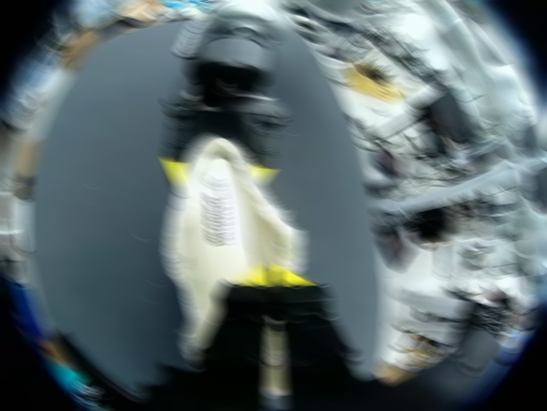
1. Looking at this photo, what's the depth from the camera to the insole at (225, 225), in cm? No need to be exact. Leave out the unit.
18
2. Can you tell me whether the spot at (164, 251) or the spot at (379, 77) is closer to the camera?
spot at (164, 251)
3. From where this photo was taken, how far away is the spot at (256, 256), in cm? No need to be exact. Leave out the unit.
18
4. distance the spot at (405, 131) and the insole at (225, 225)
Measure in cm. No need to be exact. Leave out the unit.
289
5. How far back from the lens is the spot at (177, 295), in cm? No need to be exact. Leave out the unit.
17
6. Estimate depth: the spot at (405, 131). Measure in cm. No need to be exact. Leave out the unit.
201
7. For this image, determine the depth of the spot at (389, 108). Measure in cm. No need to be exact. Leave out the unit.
195
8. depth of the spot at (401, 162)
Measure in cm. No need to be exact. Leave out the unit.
106
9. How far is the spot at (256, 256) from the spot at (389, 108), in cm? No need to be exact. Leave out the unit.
278
